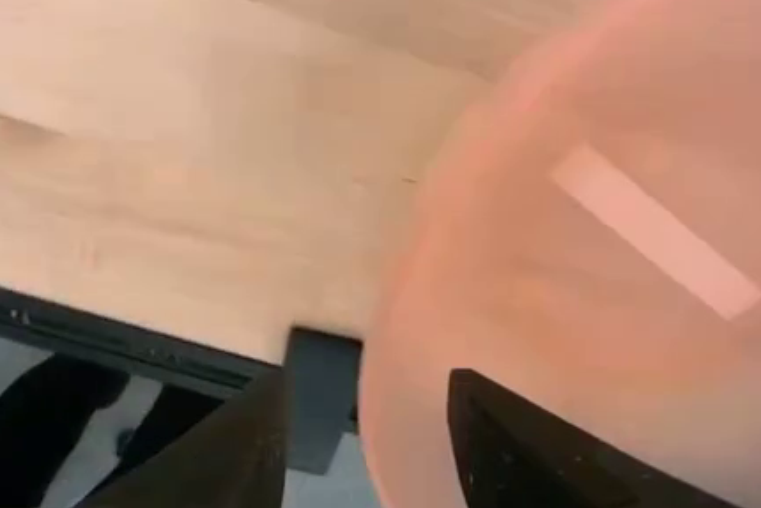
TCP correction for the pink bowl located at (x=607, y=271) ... Right by 7.2cm, then up by 0.3cm
